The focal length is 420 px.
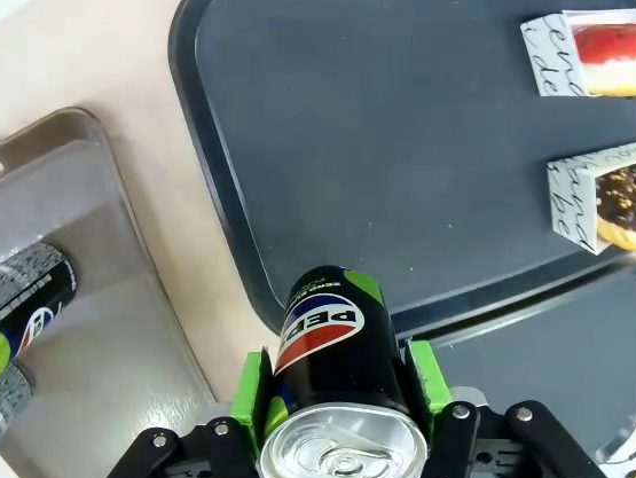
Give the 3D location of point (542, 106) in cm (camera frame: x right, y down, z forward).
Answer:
(15.1, -9.0, 24.3)

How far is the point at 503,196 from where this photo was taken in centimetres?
26.2

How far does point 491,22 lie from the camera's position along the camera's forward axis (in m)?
0.226

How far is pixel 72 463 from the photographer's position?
326 millimetres

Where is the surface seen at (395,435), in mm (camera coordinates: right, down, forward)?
(25, 63, 121)

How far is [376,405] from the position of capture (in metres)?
0.121

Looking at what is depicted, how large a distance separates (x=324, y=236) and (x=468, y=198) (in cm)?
9.8

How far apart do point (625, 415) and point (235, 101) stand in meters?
0.489

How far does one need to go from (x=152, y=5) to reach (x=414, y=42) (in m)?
0.165

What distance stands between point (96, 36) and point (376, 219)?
8.69 inches

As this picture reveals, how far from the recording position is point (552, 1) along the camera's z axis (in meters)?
0.217

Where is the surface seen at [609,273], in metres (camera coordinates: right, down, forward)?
(0.240, 0.028, 0.284)

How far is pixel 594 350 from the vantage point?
1.007ft

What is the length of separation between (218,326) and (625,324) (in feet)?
1.157

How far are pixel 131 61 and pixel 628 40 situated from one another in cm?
28.9

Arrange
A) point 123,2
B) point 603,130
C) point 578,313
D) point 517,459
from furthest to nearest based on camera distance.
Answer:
point 578,313, point 603,130, point 123,2, point 517,459

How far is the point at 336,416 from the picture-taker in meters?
0.121

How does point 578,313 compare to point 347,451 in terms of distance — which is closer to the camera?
point 347,451

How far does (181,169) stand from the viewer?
9.87 inches

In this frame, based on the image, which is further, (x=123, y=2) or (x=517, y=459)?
(x=123, y=2)

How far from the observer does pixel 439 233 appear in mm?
268

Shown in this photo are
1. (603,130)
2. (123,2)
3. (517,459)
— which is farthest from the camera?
(603,130)

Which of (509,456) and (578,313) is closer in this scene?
(509,456)
